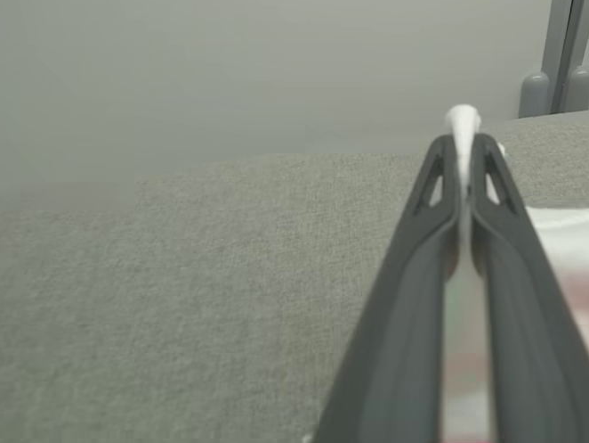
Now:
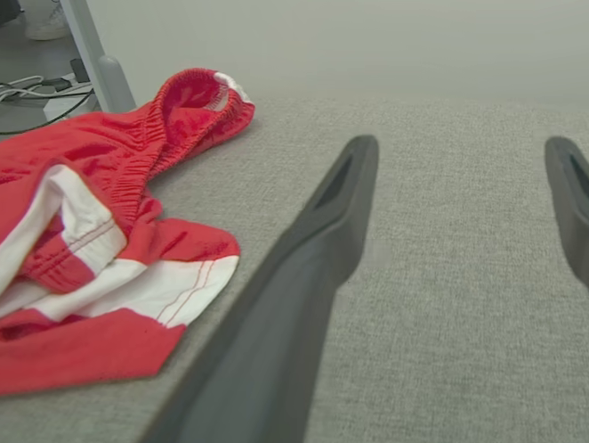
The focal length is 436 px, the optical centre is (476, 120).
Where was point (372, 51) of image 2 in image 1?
[153, 73]
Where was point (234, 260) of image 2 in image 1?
out of view
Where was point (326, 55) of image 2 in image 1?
[82, 91]
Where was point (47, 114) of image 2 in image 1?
out of view
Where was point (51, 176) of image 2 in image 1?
out of view
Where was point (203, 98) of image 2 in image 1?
out of view
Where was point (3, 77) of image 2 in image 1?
out of view
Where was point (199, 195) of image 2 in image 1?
out of view
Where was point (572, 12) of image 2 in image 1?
out of view
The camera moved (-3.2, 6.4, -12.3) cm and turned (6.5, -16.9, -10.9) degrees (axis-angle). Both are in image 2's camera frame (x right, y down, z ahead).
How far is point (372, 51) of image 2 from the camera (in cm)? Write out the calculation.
Match in image 1: (153, 73)
Lens distortion: too large to triangulate
Estimated depth ≈ 69.1 cm
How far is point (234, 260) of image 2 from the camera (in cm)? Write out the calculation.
Match in image 1: out of view, so can't triangulate
Estimated depth ≈ 21.8 cm
